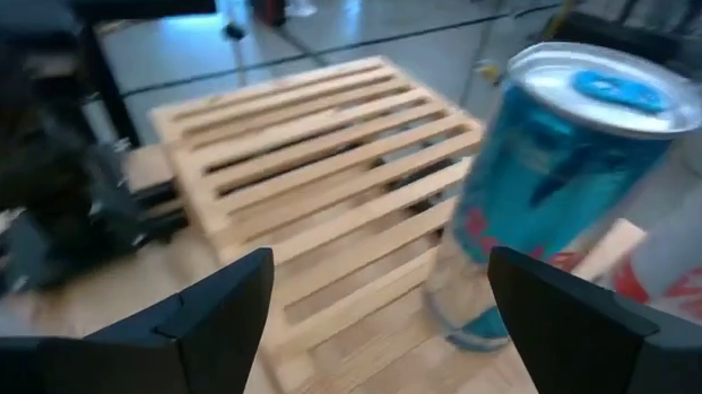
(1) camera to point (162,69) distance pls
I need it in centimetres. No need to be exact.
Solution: 249 cm.
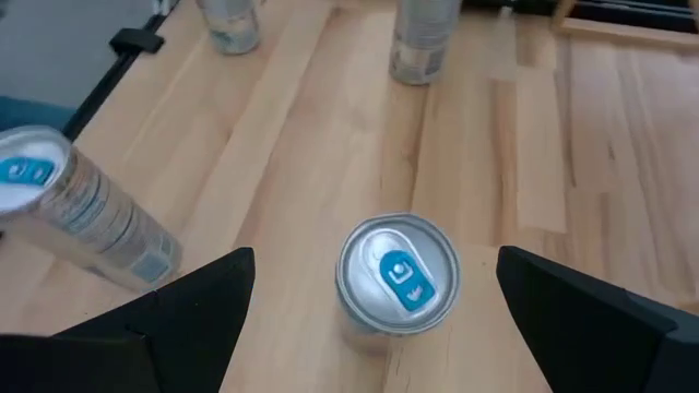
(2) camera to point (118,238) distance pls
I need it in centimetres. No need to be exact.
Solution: 21 cm.
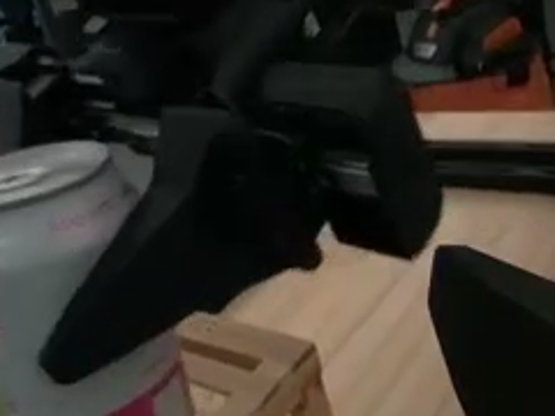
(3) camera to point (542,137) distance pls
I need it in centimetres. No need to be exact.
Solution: 87 cm.
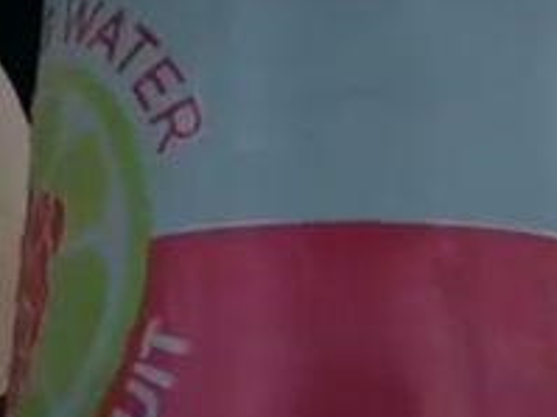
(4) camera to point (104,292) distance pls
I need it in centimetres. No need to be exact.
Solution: 7 cm.
